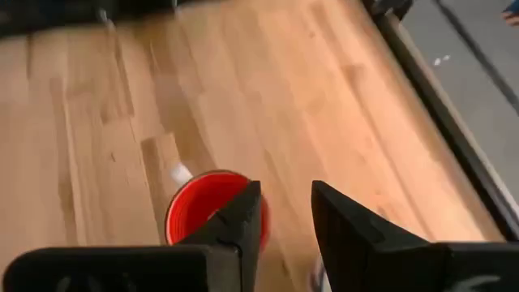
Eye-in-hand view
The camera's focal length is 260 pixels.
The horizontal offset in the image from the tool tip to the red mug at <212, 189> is 58 mm left.
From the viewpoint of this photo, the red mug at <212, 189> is 237 mm away.
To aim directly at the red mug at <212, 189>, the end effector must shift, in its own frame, down.
